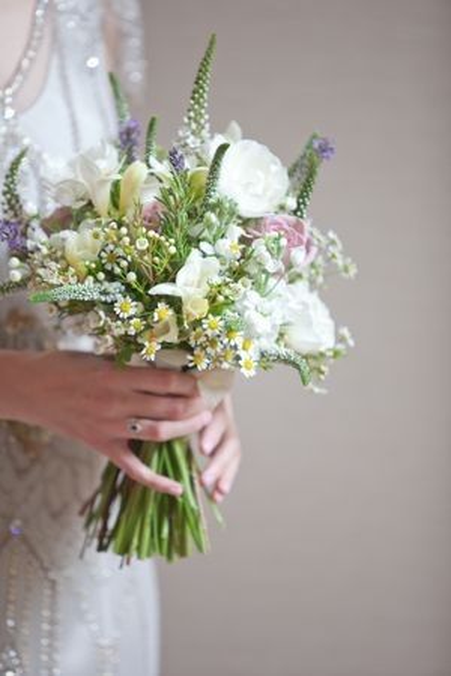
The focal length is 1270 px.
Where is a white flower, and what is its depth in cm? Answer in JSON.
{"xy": [253, 178], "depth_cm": 96.2}
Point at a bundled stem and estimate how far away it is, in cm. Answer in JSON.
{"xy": [149, 508], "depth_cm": 105.3}
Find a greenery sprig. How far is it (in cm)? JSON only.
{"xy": [199, 104], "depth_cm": 99.1}
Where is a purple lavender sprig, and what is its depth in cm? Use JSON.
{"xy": [130, 138], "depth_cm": 103.4}
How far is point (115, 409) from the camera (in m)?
1.005
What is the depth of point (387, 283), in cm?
140.0
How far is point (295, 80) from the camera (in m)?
1.414
